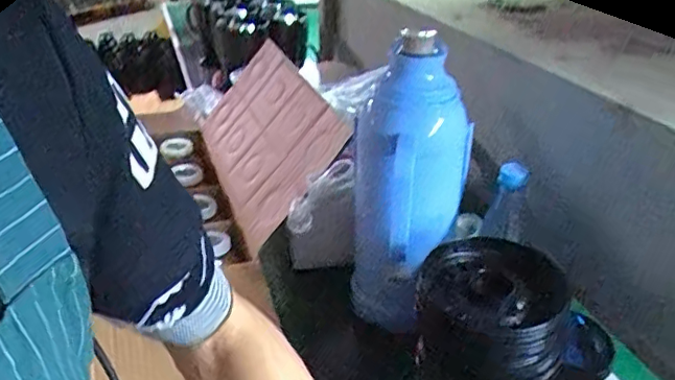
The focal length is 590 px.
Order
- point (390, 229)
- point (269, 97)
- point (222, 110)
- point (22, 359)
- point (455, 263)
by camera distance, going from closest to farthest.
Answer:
1. point (22, 359)
2. point (455, 263)
3. point (390, 229)
4. point (269, 97)
5. point (222, 110)

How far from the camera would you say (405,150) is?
2.124 ft

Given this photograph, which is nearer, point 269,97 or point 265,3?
point 269,97

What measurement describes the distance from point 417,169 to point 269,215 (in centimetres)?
27.7

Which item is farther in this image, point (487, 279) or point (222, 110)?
point (222, 110)

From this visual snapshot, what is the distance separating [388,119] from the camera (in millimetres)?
678

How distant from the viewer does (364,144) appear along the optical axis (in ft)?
2.351

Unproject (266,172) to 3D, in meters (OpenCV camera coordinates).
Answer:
(-0.108, -0.026, 0.907)

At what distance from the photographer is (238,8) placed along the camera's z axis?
1.585 metres

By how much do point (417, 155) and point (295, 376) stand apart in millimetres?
314

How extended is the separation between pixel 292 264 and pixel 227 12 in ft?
3.163

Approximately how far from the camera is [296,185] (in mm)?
824

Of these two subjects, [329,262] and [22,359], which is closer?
[22,359]

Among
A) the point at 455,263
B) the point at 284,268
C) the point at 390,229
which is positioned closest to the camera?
the point at 455,263

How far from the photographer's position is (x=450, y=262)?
636mm

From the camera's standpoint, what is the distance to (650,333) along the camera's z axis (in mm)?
693

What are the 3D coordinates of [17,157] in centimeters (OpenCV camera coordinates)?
(-12.2, -1.3, 22.6)

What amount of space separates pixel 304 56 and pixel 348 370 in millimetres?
875

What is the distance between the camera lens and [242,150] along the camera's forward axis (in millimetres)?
981

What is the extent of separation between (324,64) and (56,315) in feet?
3.930

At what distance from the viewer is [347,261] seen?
2.614ft

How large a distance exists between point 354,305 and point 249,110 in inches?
15.91

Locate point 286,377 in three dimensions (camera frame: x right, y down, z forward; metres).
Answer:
(-0.034, 0.128, 0.404)
